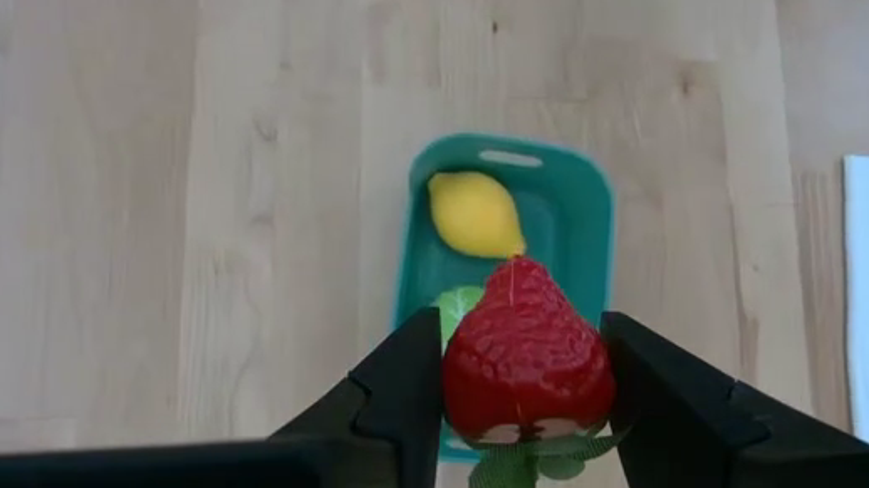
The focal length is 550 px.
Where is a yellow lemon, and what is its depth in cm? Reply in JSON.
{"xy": [473, 210], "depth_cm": 27.6}
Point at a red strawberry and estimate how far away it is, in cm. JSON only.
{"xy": [525, 361], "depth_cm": 8.6}
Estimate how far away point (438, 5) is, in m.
0.331
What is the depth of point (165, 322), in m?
0.284
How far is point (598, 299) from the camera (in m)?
0.289
